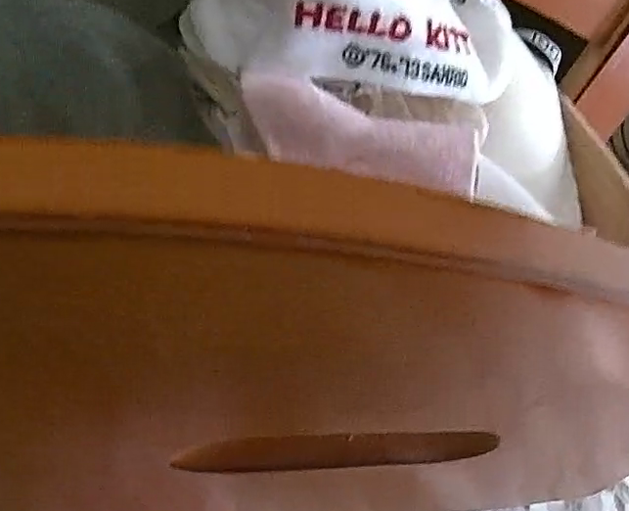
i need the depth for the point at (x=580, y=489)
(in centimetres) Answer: The point at (x=580, y=489) sits about 25.5 cm away.
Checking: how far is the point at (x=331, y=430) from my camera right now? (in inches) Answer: 5.3 in or so.
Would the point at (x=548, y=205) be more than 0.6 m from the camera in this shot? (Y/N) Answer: N
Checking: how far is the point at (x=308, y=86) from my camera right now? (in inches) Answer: 7.9 in, roughly.
